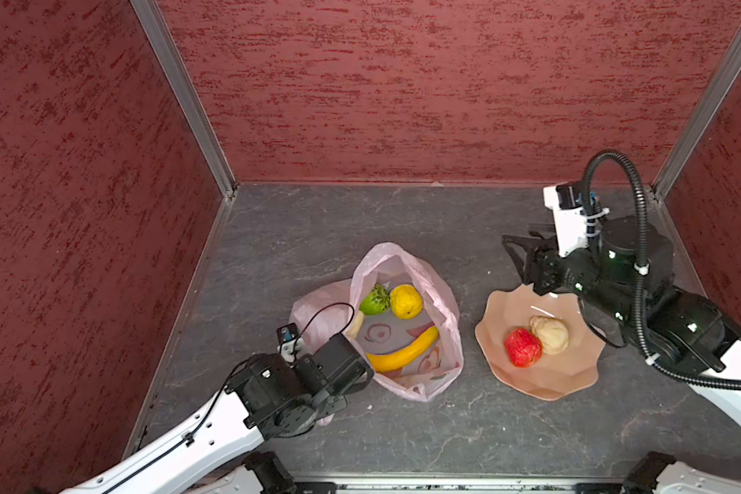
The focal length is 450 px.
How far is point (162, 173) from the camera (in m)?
0.965
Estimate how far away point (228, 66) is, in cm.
100.4
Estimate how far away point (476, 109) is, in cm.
108.0
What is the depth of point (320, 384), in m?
0.559
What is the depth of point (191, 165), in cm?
109.2
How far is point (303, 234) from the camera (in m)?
1.133
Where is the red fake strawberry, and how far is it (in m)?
(522, 348), 0.869 m
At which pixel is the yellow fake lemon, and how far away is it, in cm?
(405, 298), 94.0 cm
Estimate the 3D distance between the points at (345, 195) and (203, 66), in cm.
44.2
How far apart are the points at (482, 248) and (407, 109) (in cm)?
38.0
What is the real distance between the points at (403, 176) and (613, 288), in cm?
80.8
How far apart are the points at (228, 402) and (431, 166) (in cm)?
84.5
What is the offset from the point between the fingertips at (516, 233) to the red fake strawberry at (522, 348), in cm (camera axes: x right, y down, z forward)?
5.3, 22.3, 20.0
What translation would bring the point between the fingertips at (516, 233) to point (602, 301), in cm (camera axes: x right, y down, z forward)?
7.4, 7.9, -13.7
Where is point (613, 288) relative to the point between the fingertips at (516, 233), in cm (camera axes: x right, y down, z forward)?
8.3, 6.3, -14.7
